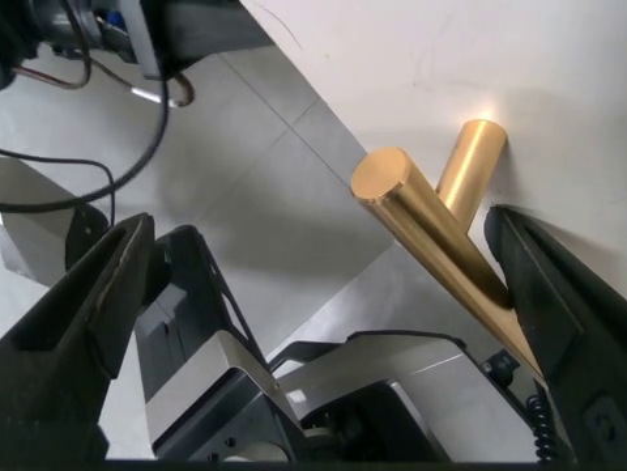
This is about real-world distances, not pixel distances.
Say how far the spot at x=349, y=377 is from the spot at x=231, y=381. 31.8 cm.
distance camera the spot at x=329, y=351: 87.8 cm.
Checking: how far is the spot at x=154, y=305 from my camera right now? 71.8 cm.
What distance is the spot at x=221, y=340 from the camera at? 58.2 cm.
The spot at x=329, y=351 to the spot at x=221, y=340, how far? 34.8 cm.
